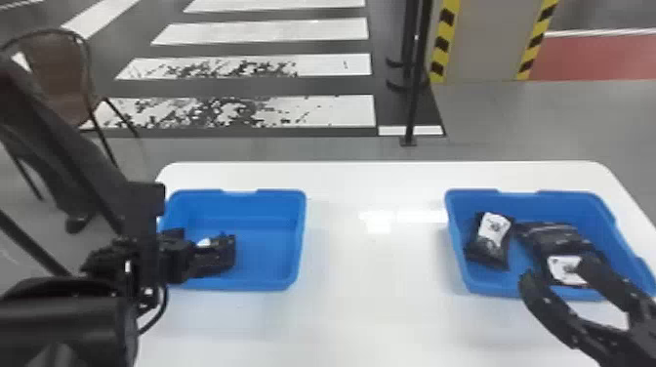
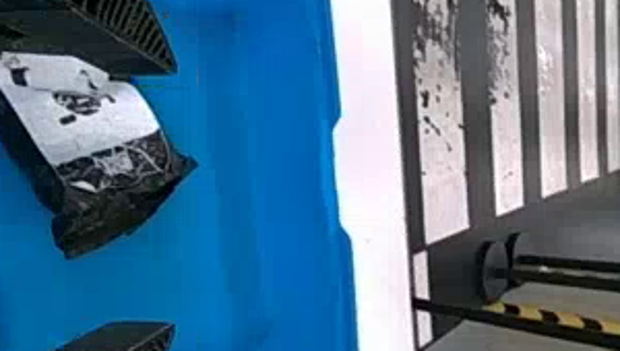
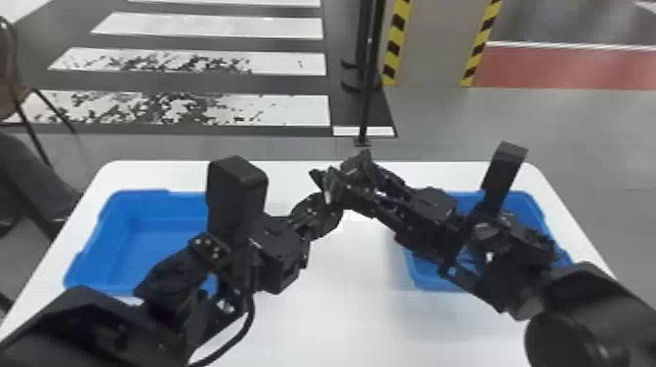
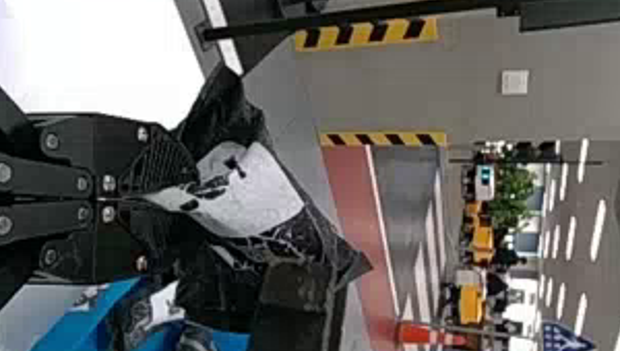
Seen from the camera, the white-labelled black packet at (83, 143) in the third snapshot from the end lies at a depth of 9.1 inches.
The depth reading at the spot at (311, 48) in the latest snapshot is 100.1 inches.
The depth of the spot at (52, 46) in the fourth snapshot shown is 17.1 inches.
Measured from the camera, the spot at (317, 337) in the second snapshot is 13.0 inches away.
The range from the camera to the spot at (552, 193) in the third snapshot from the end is 122.4 inches.
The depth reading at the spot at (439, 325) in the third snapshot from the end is 77.7 inches.
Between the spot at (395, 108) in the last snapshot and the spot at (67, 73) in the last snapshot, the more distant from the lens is the spot at (395, 108) in the last snapshot.
